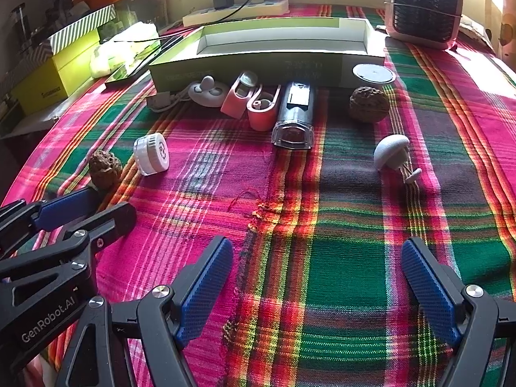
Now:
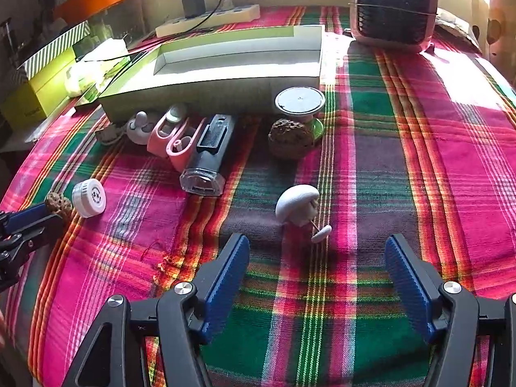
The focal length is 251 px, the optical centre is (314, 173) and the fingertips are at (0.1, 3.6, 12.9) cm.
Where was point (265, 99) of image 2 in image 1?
[334, 72]
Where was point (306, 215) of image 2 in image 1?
[402, 160]
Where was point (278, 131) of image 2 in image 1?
[362, 95]
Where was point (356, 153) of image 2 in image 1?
[418, 121]
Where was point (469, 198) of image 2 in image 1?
[508, 160]
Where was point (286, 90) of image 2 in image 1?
[359, 65]
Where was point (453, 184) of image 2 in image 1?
[495, 149]
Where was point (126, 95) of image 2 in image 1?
[184, 63]
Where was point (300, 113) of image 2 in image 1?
[378, 83]
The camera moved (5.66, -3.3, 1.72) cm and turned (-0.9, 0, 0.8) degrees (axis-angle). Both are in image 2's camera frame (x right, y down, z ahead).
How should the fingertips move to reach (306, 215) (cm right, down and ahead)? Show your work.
In image 1: (402, 160)
Lens distortion: small
Without the rotation = (402, 160) rotated by (0.9, 0, -0.8) degrees = (402, 155)
Disparity in x = 402 - 306 = 96 px
Pixels from centre = 402 - 314 = 88 px
Depth = (focal length * move right - pixels from centre * move ahead) / disparity = (251 * 5.66 - 88 * 1.72) / 96 = (1420.66 - 151.36) / 96 = 1269.3 / 96 = 13.2 cm
Right of the camera = (x - centre x) * depth / focal length = (306 - 314) * 13.2 / 251 = -0.4 cm
Down from the camera = (y - centre y) * depth / focal length = (215 - 173) * 13.2 / 251 = 2.2 cm
Offset = (right, down, depth) - fingertips = (-0.4, 2.2, 13.2) - (0.1, 3.6, 12.9) = (-0.5, -1.4, 0.3) cm
Between the fingers? maybe
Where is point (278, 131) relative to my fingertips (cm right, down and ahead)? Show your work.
In image 1: (362, 95)
Lens distortion: small
Without the rotation = (362, 95) rotated by (0.9, 0, -0.8) degrees = (361, 90)
Disparity in x = 361 - 278 = 83 px
Pixels from centre = 361 - 314 = 47 px
Depth = (focal length * move right - pixels from centre * move ahead) / disparity = (251 * 5.66 - 47 * 1.72) / 83 = (1420.66 - 80.84) / 83 = 1339.82 / 83 = 16.1 cm
Right of the camera = (x - centre x) * depth / focal length = (278 - 314) * 16.1 / 251 = -2.3 cm
Down from the camera = (y - centre y) * depth / focal length = (131 - 173) * 16.1 / 251 = -2.7 cm
Offset = (right, down, depth) - fingertips = (-2.3, -2.7, 16.1) - (0.1, 3.6, 12.9) = (-2.4, -6.3, 3.2) cm
Between the fingers? no
